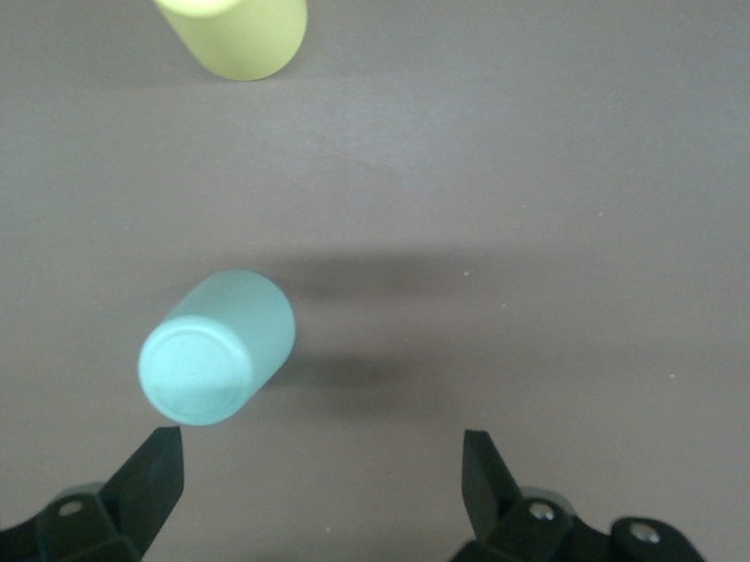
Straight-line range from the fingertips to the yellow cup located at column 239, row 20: 19 centimeters.
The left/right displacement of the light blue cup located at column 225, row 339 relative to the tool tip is 5 centimeters to the left.
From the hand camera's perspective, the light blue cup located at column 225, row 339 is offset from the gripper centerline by 2 centimeters up.
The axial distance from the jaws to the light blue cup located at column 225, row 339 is 6 centimeters.
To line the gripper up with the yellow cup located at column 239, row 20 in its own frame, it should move 4 centimeters to the left and 17 centimeters up.
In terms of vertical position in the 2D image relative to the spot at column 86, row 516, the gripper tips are further up.
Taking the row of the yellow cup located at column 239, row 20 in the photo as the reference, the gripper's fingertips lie below it.
